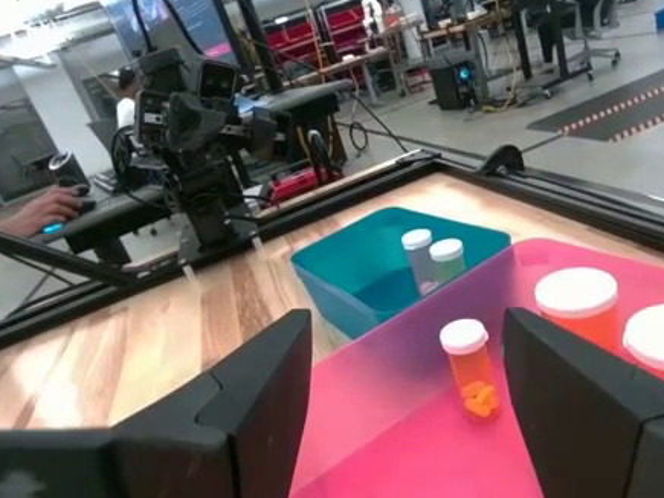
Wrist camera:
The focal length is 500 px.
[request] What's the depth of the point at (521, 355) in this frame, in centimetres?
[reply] About 10.0 centimetres
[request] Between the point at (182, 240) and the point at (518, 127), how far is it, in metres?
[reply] About 2.669 metres
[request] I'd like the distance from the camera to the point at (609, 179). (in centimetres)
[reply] About 213.4 centimetres
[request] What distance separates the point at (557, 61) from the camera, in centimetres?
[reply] About 349.7 centimetres
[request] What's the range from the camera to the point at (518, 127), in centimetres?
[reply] About 294.2 centimetres
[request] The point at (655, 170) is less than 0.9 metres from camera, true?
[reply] No
